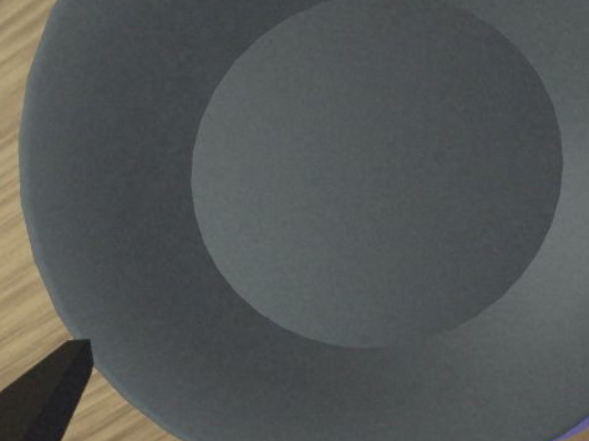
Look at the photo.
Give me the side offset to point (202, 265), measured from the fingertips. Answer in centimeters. 4.1 centimetres to the left
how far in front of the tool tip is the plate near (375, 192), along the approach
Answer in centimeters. roughly 10.2 centimetres
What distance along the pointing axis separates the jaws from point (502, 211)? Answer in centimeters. roughly 10.2 centimetres
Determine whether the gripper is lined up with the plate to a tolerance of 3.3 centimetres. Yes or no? yes
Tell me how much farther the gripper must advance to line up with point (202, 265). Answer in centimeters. roughly 10.0 centimetres
